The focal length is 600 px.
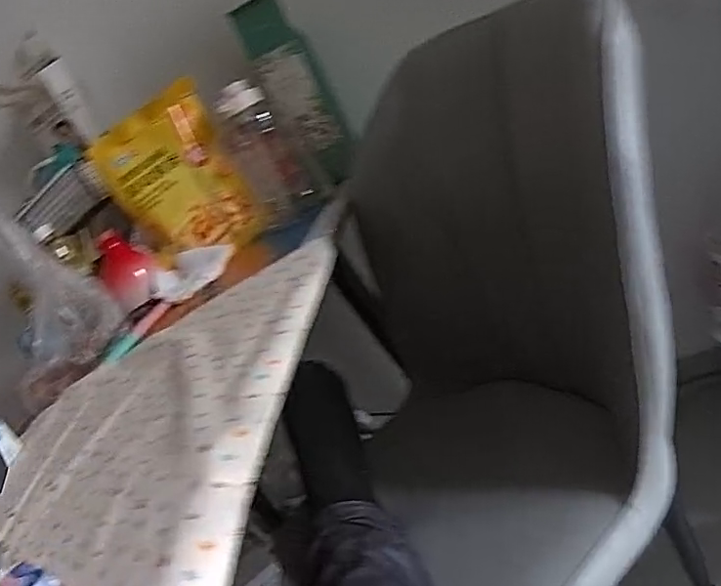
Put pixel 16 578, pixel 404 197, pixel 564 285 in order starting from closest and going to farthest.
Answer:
pixel 16 578, pixel 564 285, pixel 404 197

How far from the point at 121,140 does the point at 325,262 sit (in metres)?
0.490

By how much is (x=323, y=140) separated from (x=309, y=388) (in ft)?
1.512

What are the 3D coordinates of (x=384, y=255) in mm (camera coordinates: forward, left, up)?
(801, -31, 50)

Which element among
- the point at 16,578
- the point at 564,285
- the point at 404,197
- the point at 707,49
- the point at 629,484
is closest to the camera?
the point at 16,578

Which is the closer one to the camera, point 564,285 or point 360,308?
point 564,285

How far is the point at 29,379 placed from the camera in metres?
0.788

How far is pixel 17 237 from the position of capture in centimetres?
79.5

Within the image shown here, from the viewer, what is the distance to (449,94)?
68.9 centimetres

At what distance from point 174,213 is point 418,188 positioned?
379 mm

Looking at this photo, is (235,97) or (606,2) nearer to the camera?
(606,2)

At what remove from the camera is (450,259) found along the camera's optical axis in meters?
0.754

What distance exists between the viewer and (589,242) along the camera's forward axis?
51.2cm

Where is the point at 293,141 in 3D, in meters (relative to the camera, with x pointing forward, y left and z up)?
(0.832, 0.099, 0.216)

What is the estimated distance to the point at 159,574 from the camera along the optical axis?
0.862ft

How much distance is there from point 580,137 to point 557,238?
0.479 feet

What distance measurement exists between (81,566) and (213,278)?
0.536 meters

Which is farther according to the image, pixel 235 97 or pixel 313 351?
pixel 313 351

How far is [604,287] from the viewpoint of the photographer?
1.643 feet

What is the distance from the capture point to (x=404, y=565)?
50.4cm

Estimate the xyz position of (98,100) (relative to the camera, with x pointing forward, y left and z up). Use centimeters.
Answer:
(105.3, 51.6, 39.3)

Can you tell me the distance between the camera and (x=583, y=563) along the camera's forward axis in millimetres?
464

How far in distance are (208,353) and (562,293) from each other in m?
0.370
